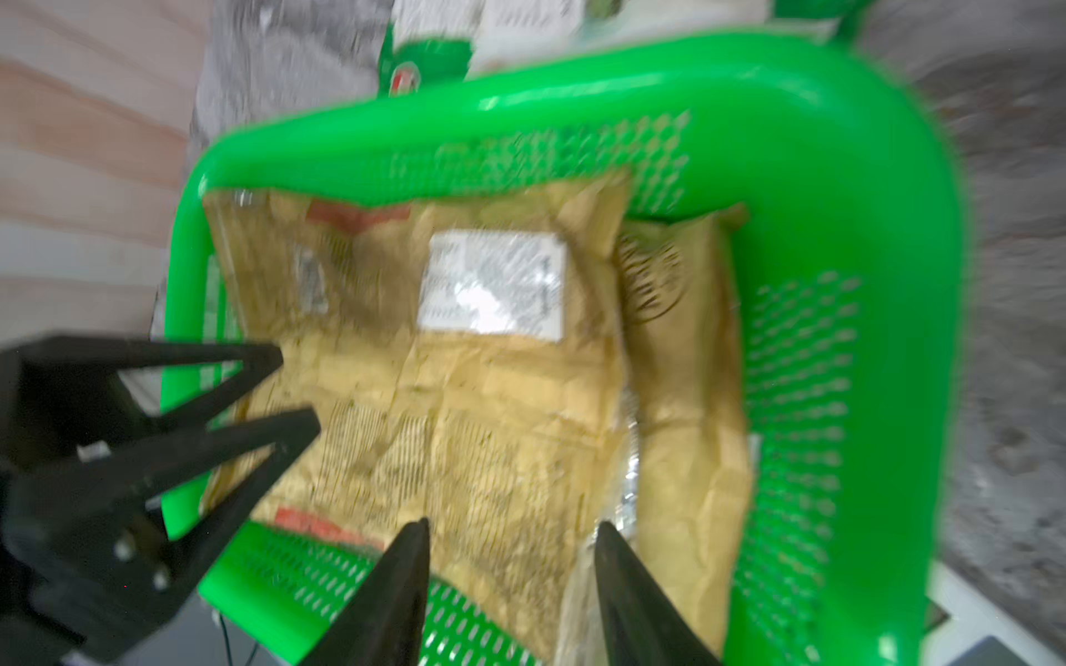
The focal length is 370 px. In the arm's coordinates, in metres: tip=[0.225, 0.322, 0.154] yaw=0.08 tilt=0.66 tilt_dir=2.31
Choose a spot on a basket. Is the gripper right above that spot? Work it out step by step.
Basket: at (764, 121)
Where the gripper would land: (595, 452)
Error right in the picture ≈ 0.063 m
Error up in the picture ≈ 0.113 m
Picture right, in the arm's axes = (cos(yaw), sin(yaw)) = (cos(0.08), sin(0.08)) = (0.997, 0.080)
Picture up, in the arm's axes = (-sin(yaw), cos(yaw)) = (-0.080, 0.997)
Move = error right × picture right + error up × picture up = 0.063 × (0.997, 0.080) + 0.113 × (-0.080, 0.997) = (0.054, 0.118) m
Target = tip + move = (0.225, 0.322) + (0.054, 0.118) = (0.279, 0.440) m
Length of the move = √(0.054² + 0.118²) = 0.130 m
Lined up (within 0.02 m)? 0.130 ≥ 0.02, so no
